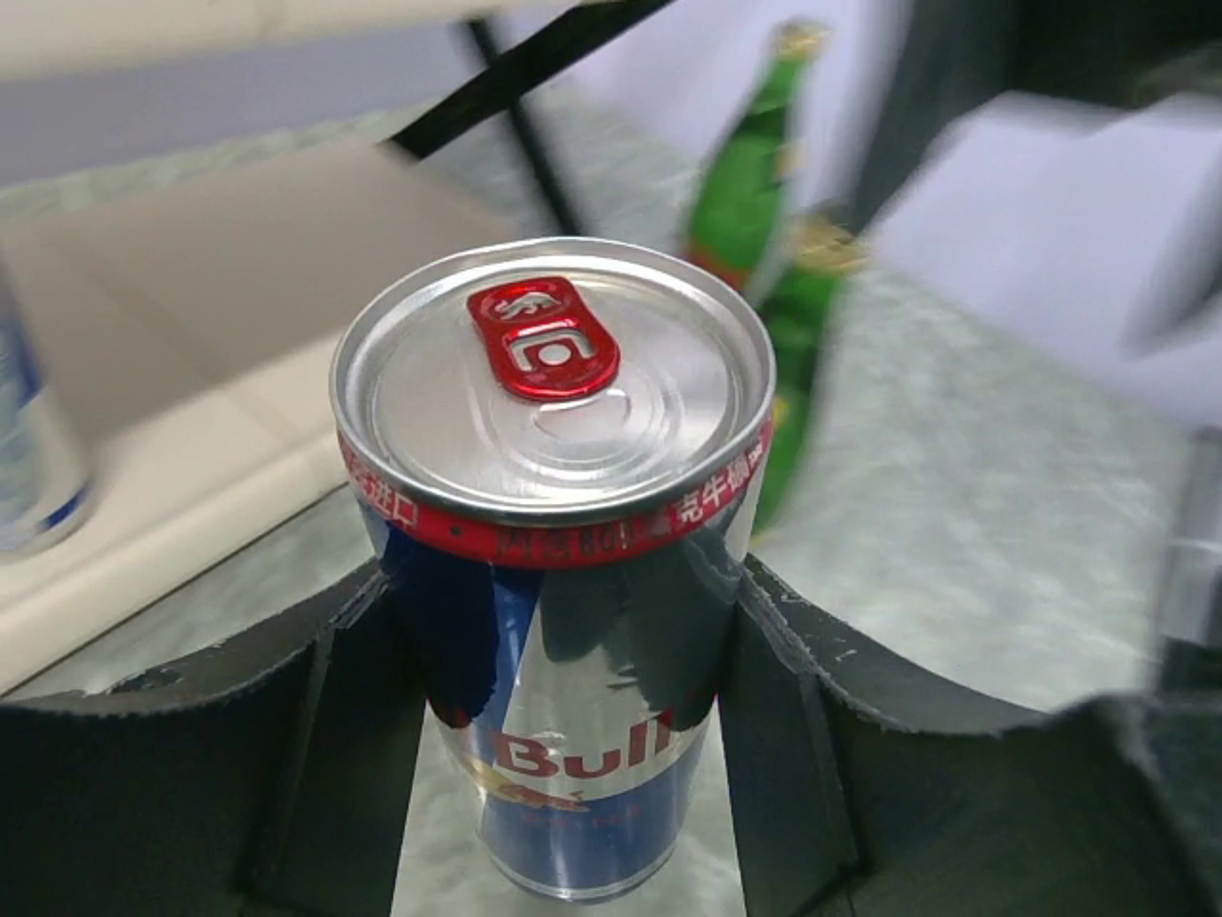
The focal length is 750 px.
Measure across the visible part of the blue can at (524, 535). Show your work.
Actual span ≈ 9.1 cm
Opposite edges: (474, 790), (584, 239)
Apparent span = √((584 − 474)² + (790 − 239)²) = 562 px
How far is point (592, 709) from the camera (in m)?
0.100
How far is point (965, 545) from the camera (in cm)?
43.7
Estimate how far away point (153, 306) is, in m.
0.394
